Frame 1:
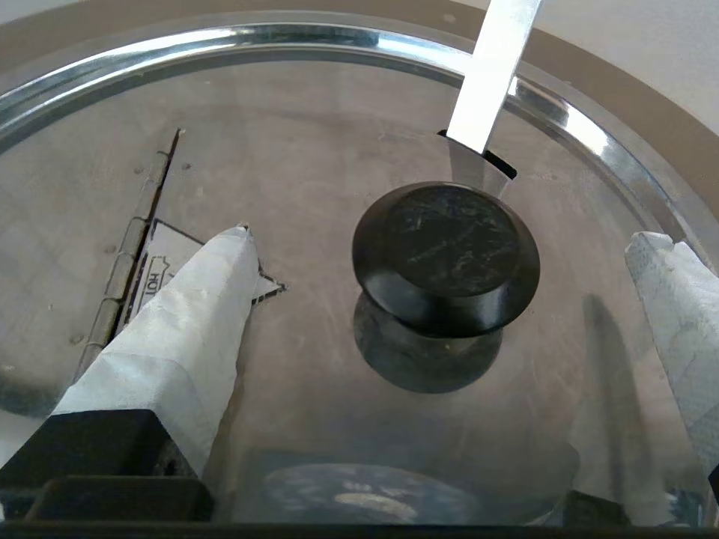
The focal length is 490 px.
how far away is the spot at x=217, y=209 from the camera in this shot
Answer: Approx. 157mm
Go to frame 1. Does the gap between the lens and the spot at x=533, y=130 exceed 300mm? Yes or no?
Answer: No
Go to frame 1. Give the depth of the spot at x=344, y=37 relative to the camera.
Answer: Approx. 196mm
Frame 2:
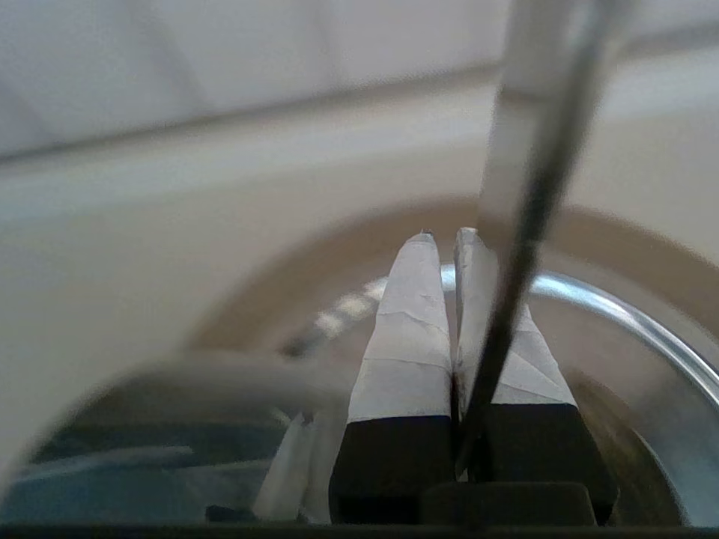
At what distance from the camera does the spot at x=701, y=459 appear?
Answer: Approx. 174mm
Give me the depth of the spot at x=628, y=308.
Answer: Approx. 207mm
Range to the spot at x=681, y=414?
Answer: Approx. 184mm
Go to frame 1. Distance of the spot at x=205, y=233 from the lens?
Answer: Approx. 152mm
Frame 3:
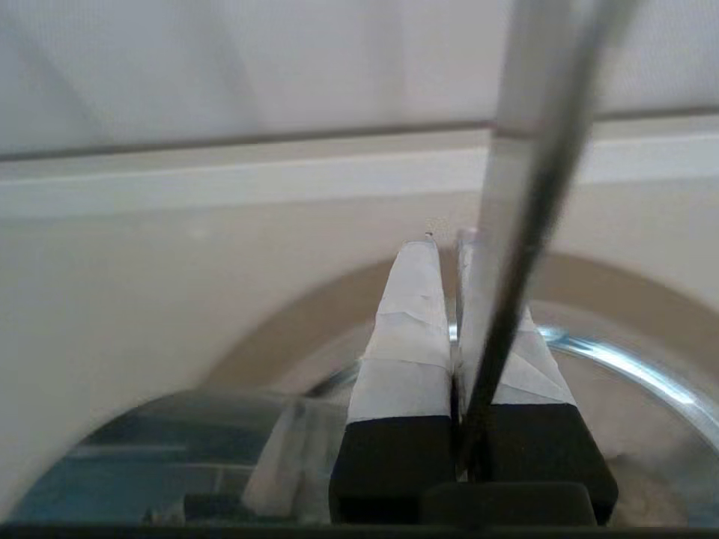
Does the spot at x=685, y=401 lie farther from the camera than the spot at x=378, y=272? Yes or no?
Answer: No
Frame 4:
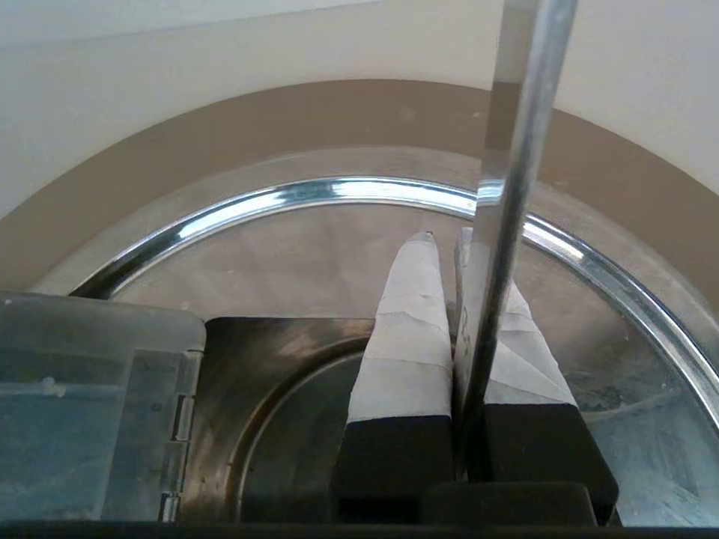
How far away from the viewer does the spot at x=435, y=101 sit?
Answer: Approx. 163mm
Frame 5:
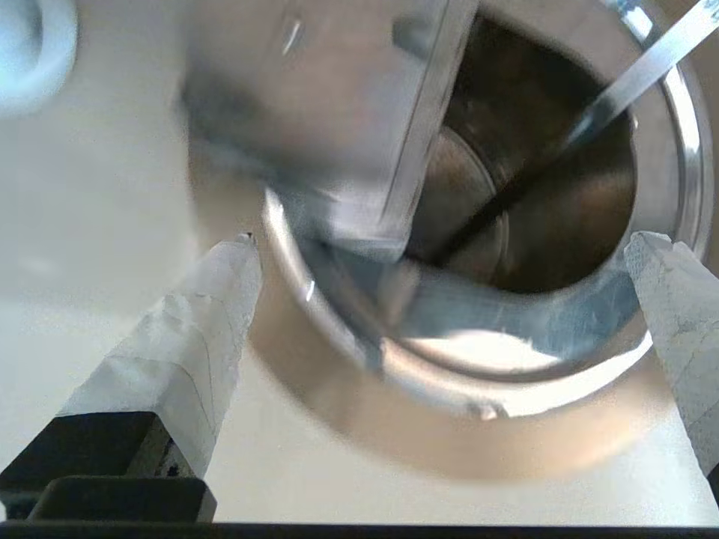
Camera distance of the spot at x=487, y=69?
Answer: Approx. 260mm
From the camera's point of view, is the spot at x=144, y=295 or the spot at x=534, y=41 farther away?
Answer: The spot at x=534, y=41
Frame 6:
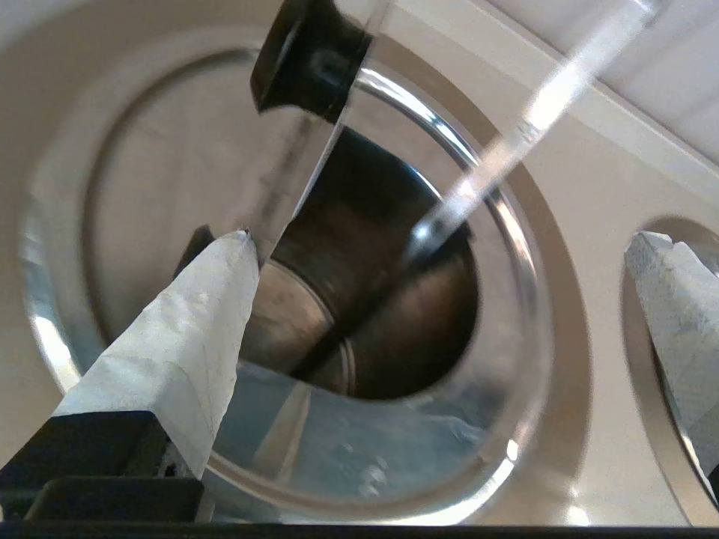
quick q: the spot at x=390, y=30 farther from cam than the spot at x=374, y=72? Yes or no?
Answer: Yes
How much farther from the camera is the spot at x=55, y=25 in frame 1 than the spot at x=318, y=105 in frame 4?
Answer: 29mm
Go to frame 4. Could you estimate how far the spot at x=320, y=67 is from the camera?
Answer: Approx. 186mm
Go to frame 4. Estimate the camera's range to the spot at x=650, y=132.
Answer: Approx. 160mm
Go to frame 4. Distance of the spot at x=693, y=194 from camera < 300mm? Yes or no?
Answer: Yes
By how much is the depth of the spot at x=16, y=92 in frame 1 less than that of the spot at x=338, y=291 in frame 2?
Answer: 71mm
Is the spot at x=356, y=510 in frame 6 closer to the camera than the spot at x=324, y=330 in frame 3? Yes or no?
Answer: Yes
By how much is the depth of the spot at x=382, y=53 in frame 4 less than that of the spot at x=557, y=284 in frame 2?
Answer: 38mm
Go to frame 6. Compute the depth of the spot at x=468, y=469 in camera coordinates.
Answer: Approx. 213mm
